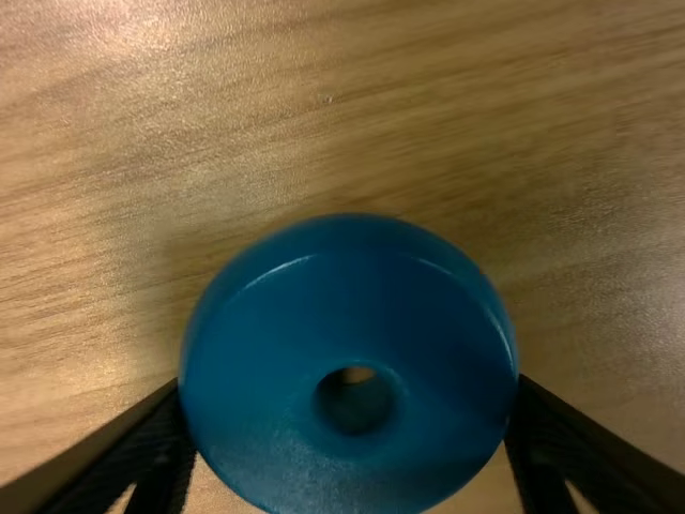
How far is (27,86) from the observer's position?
0.246ft

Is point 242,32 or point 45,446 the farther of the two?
point 45,446

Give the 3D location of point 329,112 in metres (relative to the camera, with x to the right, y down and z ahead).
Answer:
(-0.003, -0.027, 0.080)

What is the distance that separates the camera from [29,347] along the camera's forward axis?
0.09 metres

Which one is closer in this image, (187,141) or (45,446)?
(187,141)

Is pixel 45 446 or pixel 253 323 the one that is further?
pixel 45 446

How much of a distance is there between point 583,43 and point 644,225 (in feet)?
0.14

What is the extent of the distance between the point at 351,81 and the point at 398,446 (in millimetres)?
70

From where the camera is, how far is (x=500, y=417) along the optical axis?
7.9cm

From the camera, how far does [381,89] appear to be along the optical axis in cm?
7.9

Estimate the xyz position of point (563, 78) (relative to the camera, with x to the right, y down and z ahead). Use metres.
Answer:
(0.042, -0.034, 0.080)

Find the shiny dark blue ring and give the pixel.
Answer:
(348,273)

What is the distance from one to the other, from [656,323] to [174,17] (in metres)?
0.12

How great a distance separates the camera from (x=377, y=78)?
78mm

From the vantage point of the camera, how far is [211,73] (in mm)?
76

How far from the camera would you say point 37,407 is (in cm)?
9.7

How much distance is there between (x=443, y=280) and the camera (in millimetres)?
73

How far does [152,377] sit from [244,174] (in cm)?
5.2
